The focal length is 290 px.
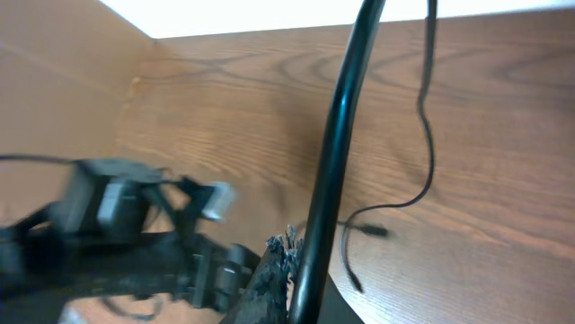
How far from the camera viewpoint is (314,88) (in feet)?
1.907

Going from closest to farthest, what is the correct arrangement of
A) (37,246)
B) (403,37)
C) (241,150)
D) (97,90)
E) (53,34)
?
(37,246) → (403,37) → (241,150) → (53,34) → (97,90)

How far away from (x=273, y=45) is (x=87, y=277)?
0.574 meters

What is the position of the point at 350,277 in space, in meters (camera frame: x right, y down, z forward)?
(0.103, 0.183, 0.456)

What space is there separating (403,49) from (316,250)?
0.534m

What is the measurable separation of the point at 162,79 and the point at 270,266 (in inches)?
34.73

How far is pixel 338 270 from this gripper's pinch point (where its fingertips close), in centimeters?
40.8

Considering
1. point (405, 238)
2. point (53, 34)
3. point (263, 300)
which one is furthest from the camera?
point (53, 34)

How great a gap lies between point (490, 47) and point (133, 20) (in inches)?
35.20

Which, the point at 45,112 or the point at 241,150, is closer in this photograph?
the point at 241,150

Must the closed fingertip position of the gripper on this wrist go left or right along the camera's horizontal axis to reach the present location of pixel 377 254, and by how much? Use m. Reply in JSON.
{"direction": "right", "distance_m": 0.143}

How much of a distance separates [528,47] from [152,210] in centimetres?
54.4

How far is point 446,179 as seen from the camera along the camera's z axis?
0.428 meters

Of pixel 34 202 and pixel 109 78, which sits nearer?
pixel 34 202

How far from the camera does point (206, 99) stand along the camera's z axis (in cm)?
72.6

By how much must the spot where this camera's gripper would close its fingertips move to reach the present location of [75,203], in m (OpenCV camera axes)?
(-0.165, -0.001, 0.132)

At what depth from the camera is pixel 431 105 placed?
18.31 inches

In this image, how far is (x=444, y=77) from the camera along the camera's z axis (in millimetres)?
467

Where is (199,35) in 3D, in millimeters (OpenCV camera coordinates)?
(-237, -348, 809)

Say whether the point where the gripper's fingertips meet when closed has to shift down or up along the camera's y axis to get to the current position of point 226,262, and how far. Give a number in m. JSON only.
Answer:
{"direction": "down", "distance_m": 0.070}

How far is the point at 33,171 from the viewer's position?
2.402 ft

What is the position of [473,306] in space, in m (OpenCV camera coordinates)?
(0.245, 0.189, 0.375)

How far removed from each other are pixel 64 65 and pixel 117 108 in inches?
6.59

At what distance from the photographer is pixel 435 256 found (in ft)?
1.343

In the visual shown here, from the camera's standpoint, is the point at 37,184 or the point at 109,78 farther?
the point at 109,78

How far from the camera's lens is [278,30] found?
2.203 feet

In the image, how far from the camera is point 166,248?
0.290 metres
